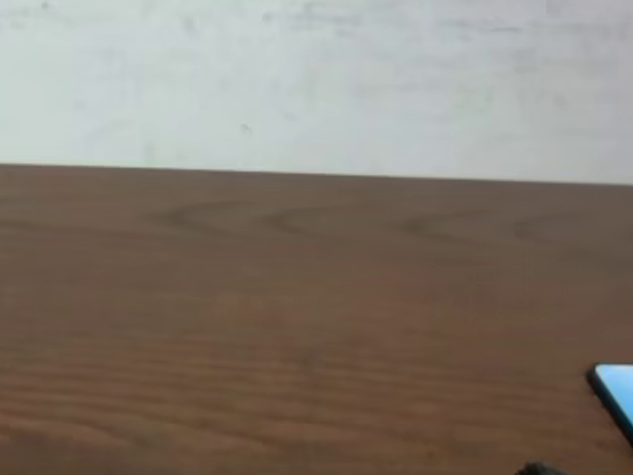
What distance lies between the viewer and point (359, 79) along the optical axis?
597 millimetres

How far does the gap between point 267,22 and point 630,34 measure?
1.024ft

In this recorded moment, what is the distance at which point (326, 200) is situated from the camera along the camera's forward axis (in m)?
0.585

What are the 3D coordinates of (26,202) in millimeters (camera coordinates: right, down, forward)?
(-249, -31, 520)

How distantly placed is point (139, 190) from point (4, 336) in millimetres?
225

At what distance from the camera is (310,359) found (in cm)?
38.4

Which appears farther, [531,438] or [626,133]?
[626,133]

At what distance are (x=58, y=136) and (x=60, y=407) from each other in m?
0.340

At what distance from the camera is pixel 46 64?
1.809ft

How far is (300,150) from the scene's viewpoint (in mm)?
620

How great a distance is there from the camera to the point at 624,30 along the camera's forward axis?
2.001 ft

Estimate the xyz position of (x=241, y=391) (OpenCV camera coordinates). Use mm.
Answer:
(-42, 86, 352)

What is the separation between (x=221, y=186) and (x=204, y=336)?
0.226m

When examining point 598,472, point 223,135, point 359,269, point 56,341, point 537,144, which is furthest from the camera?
point 537,144

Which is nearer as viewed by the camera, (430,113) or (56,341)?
(56,341)

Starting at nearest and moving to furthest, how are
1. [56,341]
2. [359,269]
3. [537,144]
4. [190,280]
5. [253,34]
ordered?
1. [56,341]
2. [190,280]
3. [359,269]
4. [253,34]
5. [537,144]

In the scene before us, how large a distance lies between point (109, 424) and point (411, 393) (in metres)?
0.169

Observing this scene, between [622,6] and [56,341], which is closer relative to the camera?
[56,341]

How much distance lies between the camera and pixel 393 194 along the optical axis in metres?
0.613

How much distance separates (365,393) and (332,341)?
47 mm

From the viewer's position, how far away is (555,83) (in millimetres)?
623

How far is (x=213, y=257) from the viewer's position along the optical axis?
47.6 cm

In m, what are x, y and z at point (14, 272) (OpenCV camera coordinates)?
(-0.213, 0.024, 0.424)
